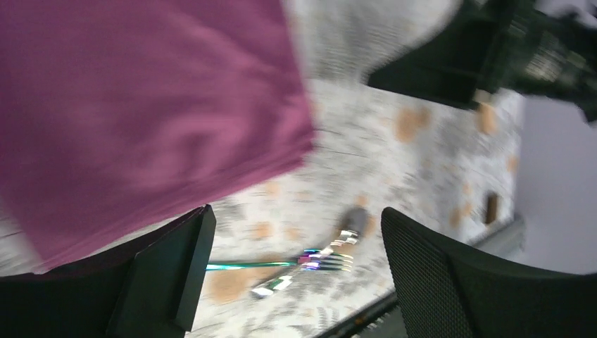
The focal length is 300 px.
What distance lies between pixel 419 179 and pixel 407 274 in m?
0.355

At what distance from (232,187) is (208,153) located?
0.123ft

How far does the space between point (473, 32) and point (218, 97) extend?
0.199 m

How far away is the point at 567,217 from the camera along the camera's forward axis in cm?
63.8

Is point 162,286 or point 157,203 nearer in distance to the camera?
point 162,286

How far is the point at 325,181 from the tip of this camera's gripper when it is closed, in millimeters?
190

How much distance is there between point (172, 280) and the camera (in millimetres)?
101

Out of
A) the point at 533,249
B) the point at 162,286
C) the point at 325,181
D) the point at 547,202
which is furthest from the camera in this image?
the point at 533,249

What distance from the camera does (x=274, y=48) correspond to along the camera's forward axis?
275mm

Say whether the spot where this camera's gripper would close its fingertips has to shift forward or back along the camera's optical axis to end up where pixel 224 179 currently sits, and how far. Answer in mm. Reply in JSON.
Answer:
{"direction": "forward", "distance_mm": 117}

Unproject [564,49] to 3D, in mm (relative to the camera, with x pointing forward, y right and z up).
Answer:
(217, 192, 89)

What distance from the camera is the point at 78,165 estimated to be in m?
0.204

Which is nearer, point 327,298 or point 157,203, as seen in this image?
point 157,203

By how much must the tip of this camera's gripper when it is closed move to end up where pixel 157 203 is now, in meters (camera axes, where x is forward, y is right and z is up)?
(0.087, -0.110, -0.005)

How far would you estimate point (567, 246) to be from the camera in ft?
2.131

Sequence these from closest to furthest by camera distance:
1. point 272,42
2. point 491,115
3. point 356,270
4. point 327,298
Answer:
point 272,42 → point 327,298 → point 356,270 → point 491,115

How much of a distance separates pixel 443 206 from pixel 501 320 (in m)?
0.469

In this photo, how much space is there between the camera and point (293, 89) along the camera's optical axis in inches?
11.47

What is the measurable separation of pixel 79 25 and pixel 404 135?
0.355 m

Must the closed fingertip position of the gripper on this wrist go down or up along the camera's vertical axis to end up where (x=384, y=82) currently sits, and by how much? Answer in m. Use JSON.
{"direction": "up", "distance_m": 0.088}

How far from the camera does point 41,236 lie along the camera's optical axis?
0.650ft

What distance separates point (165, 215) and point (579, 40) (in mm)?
336

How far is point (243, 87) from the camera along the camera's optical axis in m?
0.263

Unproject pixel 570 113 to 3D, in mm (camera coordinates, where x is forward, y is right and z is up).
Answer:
(593, 536, 117)

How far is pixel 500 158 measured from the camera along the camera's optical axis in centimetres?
58.4

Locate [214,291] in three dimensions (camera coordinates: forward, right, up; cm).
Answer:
(27.8, -7.9, -11.0)
